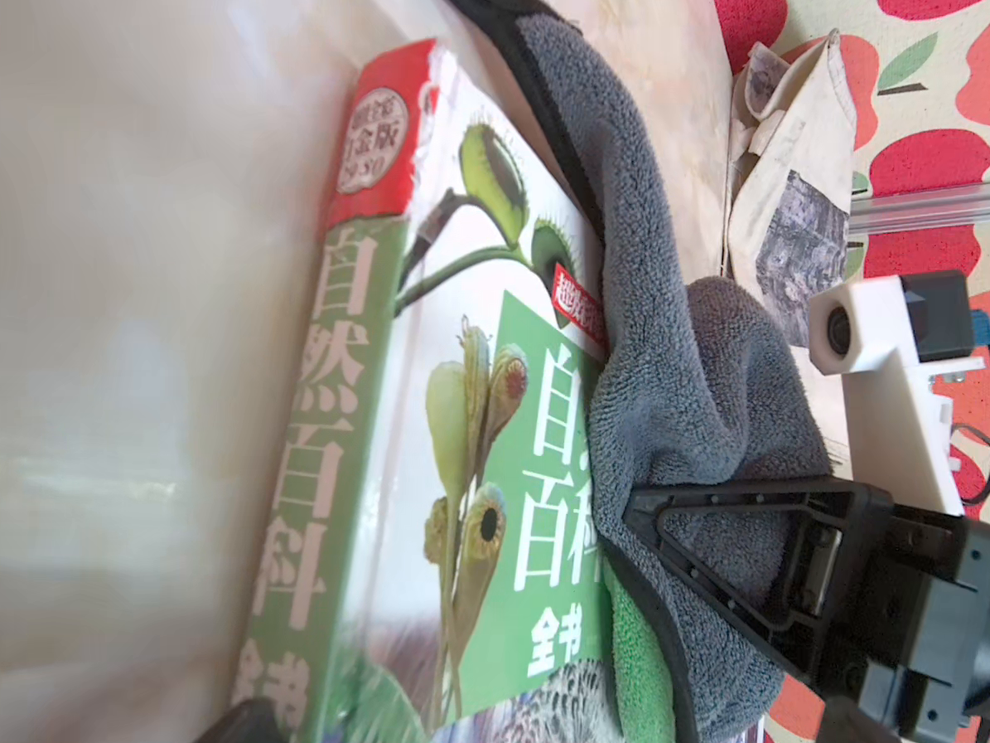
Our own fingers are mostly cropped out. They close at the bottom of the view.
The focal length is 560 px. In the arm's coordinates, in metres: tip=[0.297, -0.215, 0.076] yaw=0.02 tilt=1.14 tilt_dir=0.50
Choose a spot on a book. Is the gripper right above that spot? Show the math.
Book: pixel (427, 608)
Where the gripper would land: (391, 672)
Gap right in the image ~ 0.011 m
Gap up in the image ~ 0.009 m
Image right, in the arm's axes = (cos(yaw), sin(yaw)) = (cos(0.02), sin(0.02)) = (1.000, 0.020)
Image up, in the arm's axes = (-sin(yaw), cos(yaw)) = (-0.020, 1.000)
Move = gap right * image right + gap up * image up = 0.011 * (1.000, 0.020) + 0.009 * (-0.020, 1.000) = (0.011, 0.009) m
Target = tip + move = (0.297, -0.215) + (0.011, 0.009) = (0.308, -0.206) m
Distance to move = sqrt(0.011**2 + 0.009**2) = 0.014 m
Lined up (within 0.02 m)? 0.014 < 0.02, so yes
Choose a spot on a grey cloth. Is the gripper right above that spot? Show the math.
Grey cloth: pixel (698, 404)
Where the gripper would land: (391, 672)
Gap right in the image ~ 0.107 m
Gap up in the image ~ 0.048 m
Image right, in the arm's axes = (cos(yaw), sin(yaw)) = (cos(0.02), sin(0.02)) = (1.000, 0.020)
Image up, in the arm's axes = (-sin(yaw), cos(yaw)) = (-0.020, 1.000)
Move = gap right * image right + gap up * image up = 0.107 * (1.000, 0.020) + 0.048 * (-0.020, 1.000) = (0.106, 0.050) m
Target = tip + move = (0.297, -0.215) + (0.106, 0.050) = (0.403, -0.165) m
Distance to move = sqrt(0.106**2 + 0.050**2) = 0.117 m
Lined up (within 0.02 m)? 0.117 >= 0.02, so no
